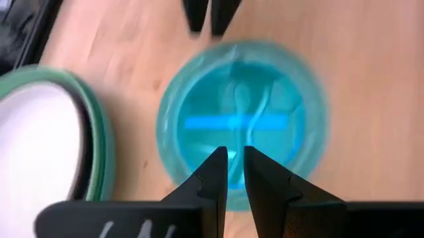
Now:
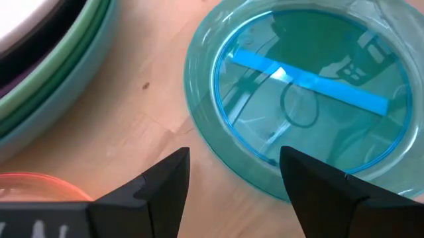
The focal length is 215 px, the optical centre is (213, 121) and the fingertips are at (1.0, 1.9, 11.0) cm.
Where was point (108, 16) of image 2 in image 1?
[107, 141]
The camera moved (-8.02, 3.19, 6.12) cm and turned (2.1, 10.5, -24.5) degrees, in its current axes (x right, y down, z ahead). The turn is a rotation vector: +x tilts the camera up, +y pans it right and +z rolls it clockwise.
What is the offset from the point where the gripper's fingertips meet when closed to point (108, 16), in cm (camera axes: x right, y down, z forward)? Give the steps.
In image 1: (107, 141)
Lens distortion: small
Corrected for the turn = (107, 141) rotated by (-2.1, -10.5, 24.5) degrees = (53, 91)
Parallax in y = 91 - 16 = 75 px
Pixels from centre = 91 - 121 = -30 px
Depth = (focal length * move down - pixels from centre * move ahead) / parallax = (215 * 3.19 - (-30) * 6.12) / 75 = (685.85 - (-183.6)) / 75 = 869.45 / 75 = 11.6 cm
Right of the camera = (x - centre x) * depth / focal length = (108 - 213) * 11.6 / 215 = -5.7 cm
Down from the camera = (y - centre y) * depth / focal length = (16 - 121) * 11.6 / 215 = -5.7 cm
Offset = (right, down, depth) - fingertips = (-5.7, -5.7, 11.6) - (1.0, 1.9, 11.0) = (-6.7, -7.6, 0.6) cm
Would closing now pinch that exact spot? no
